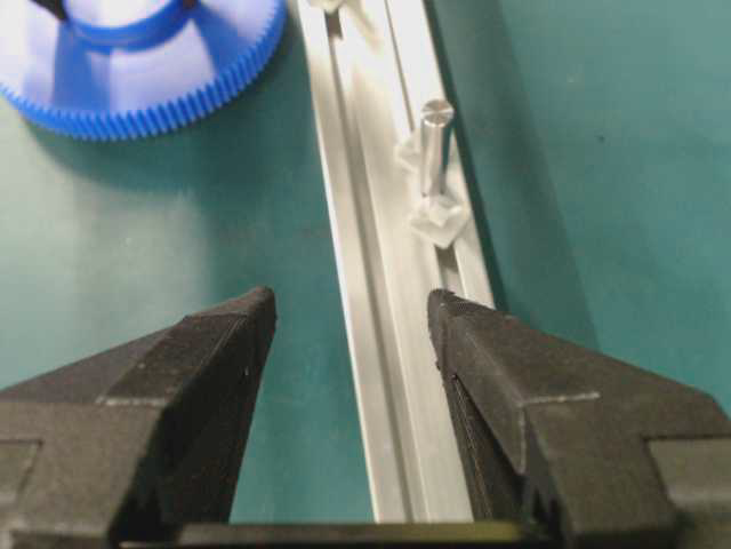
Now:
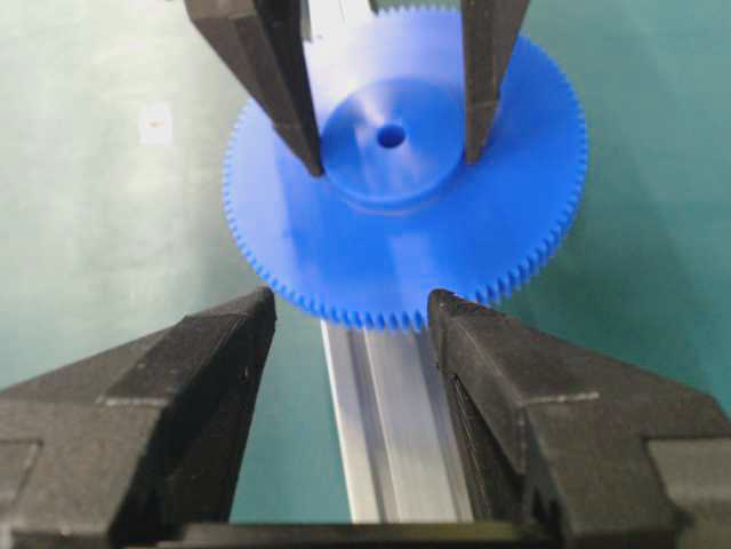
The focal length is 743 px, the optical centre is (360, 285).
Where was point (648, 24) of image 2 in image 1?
out of view
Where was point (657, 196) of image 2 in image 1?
[725, 133]
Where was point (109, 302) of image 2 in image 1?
[102, 250]
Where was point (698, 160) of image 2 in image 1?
out of view
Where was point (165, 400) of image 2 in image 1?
on the gripper
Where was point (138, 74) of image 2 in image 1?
out of view
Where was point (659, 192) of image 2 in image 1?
[728, 129]
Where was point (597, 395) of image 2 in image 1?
on the gripper
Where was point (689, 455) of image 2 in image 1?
on the gripper
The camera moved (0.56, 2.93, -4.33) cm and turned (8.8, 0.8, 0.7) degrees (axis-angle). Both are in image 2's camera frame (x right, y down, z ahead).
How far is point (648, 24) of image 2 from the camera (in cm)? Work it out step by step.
Same point in image 1: out of view, so can't triangulate
Depth ≈ 47.3 cm
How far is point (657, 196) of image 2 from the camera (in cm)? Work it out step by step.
Same point in image 1: (725, 133)
Lens distortion: small
Without the rotation = (725, 133) rotated by (-8.8, -0.8, -0.7) degrees = (704, 246)
Parallax in y = 246 - 196 = 50 px
Pixels from centre = 246 - 285 = -39 px
Depth = (focal length · move down - pixels from centre · move ahead) / parallax = (743 · 2.93 - (-39) · (-4.33)) / 50 = (2176.99 - 168.87) / 50 = 2008.12 / 50 = 40.2 cm
